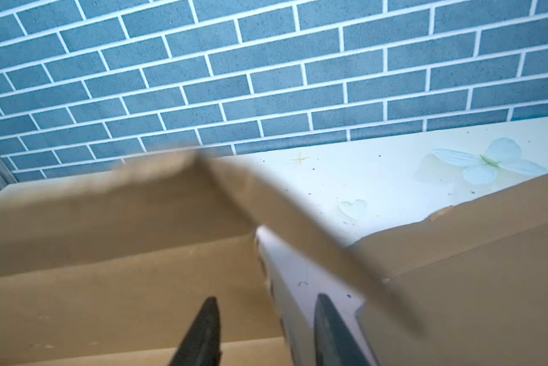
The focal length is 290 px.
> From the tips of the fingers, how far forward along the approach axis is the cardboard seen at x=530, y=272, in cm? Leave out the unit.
11.5
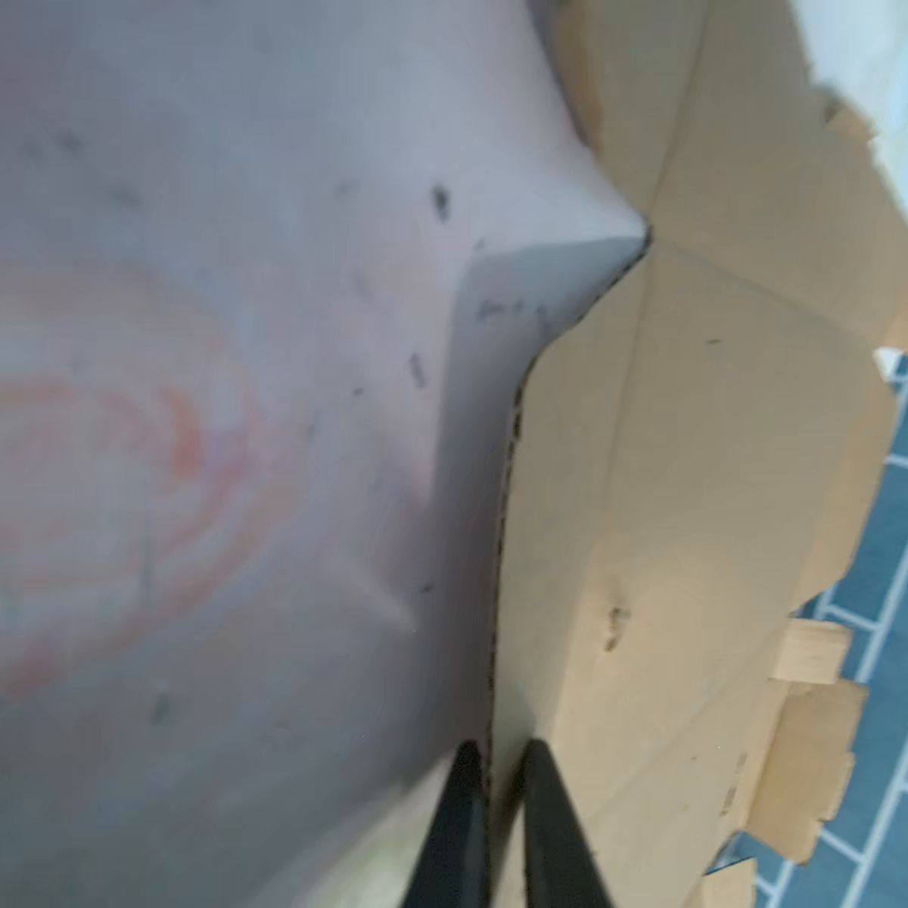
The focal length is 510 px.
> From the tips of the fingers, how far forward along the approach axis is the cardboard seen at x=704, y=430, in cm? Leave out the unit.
6.4
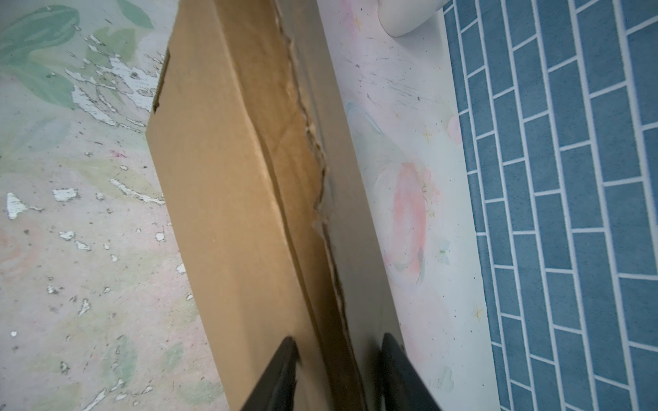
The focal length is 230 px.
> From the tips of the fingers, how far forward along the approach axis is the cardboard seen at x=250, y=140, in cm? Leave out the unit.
1.8
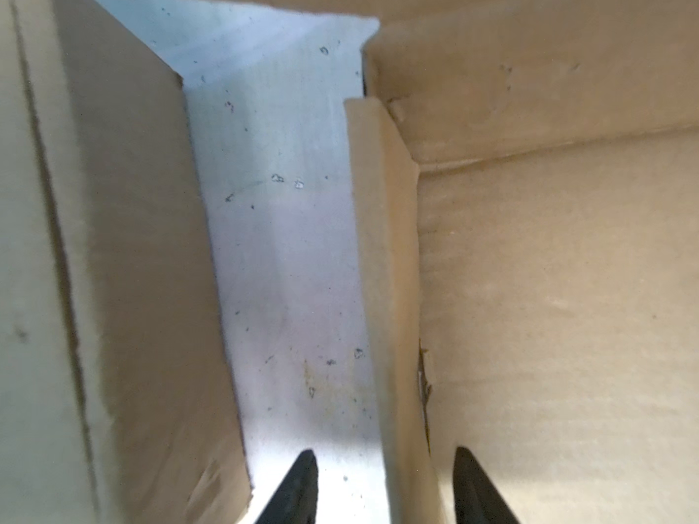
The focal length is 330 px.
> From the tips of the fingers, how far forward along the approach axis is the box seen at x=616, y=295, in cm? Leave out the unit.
3.4
